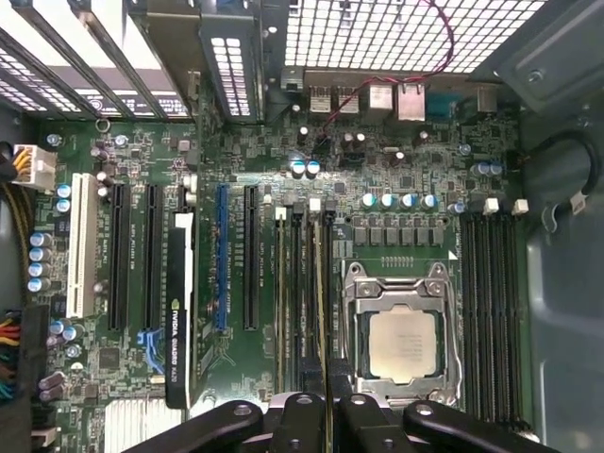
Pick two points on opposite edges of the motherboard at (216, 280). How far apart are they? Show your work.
True size ≈ 27.5 cm
Opposite edges: (30, 289), (471, 270)
Size in the image = √((471 − 30)² + (289 − 270)²) = 441 px
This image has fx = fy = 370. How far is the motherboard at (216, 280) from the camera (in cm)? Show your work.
Depth = focal length × true size ÷ size in the image = 370 × 27.5 ÷ 441 = 23.1 cm
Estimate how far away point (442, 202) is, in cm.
25.2
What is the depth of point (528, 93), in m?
0.205
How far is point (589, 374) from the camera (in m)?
0.206
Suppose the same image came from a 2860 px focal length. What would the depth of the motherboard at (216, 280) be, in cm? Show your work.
Depth = focal length × true size ÷ size in the image = 2860 × 27.5 ÷ 441 = 178.3 cm
